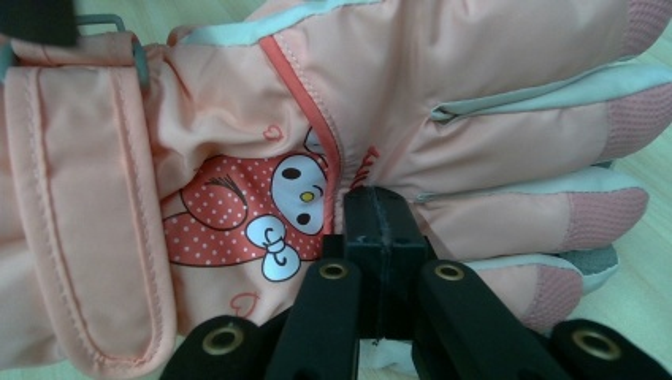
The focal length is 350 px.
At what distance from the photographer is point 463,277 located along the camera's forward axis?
0.07 meters

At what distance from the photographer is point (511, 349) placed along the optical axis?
0.161ft

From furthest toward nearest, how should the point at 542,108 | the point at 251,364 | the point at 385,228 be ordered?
the point at 542,108
the point at 385,228
the point at 251,364

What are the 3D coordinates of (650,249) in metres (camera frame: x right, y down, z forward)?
(0.118, 0.022, 0.128)

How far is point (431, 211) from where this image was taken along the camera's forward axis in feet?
0.33

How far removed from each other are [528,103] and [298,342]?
9.5 centimetres

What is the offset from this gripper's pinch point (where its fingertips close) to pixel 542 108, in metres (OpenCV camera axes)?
(0.053, -0.031, -0.009)

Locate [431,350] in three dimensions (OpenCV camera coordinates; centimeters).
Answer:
(1.9, 3.1, 6.6)

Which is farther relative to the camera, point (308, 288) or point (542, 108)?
point (542, 108)

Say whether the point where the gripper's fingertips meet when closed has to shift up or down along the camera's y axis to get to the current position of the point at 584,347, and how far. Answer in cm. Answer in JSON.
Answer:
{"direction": "down", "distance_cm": 1.8}

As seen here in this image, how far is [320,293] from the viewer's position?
0.06m

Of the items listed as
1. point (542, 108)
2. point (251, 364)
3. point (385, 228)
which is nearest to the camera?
point (251, 364)

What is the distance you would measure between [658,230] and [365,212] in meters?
0.12

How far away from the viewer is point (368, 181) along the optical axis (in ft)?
0.32

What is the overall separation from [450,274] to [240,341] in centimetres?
4.1

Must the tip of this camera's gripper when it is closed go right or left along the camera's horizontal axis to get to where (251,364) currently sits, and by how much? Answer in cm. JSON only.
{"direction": "left", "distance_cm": 2.1}

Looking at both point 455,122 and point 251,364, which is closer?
point 251,364

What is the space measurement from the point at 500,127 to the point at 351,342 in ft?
0.27

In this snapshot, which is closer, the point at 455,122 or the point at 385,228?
the point at 385,228

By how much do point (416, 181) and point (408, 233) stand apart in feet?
0.08

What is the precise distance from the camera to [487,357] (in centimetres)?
4.8

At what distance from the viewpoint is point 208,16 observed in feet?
0.70

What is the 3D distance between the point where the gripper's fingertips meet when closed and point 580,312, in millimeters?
88

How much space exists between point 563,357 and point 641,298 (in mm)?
102

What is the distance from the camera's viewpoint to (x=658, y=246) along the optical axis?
5.03 inches

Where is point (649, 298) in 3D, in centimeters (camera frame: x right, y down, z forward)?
(11.1, 3.9, 12.2)

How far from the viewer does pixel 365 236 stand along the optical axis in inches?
3.01
